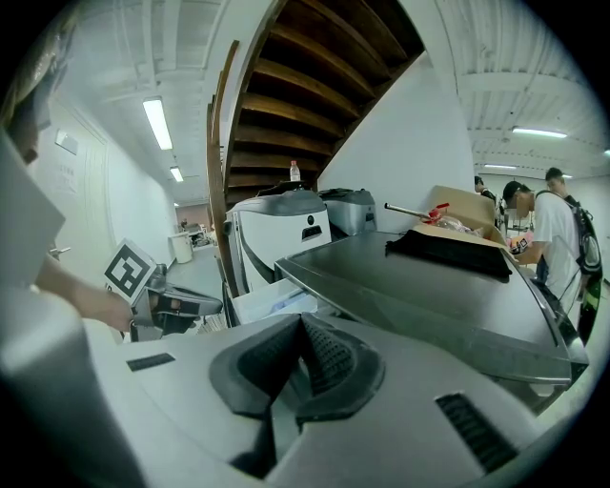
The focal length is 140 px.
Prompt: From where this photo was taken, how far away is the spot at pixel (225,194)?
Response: 147.4 cm.

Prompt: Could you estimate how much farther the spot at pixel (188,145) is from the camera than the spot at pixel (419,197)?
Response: 115.3 cm.

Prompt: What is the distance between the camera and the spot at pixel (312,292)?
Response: 24.6 cm.

